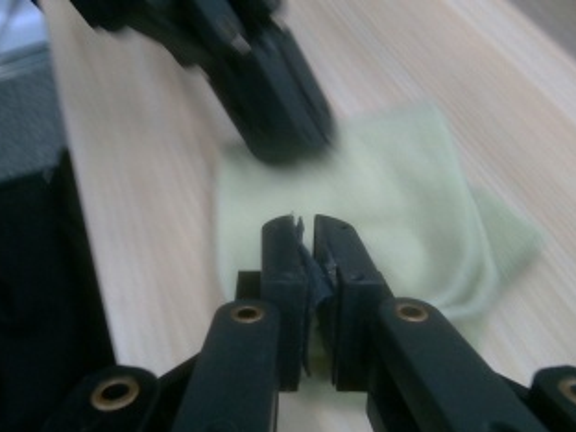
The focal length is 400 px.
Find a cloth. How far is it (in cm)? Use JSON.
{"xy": [451, 244], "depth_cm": 13.8}
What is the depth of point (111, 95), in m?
0.178
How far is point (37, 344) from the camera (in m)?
0.195
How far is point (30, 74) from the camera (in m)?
1.119
